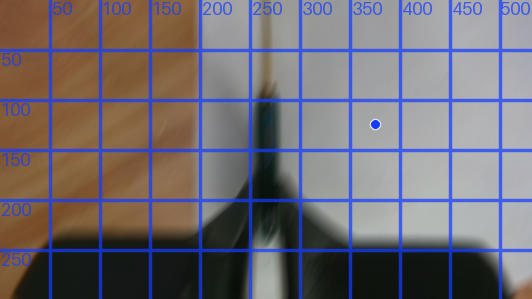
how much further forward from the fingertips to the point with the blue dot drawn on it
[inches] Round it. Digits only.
1

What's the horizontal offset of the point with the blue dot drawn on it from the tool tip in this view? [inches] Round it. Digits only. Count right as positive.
2

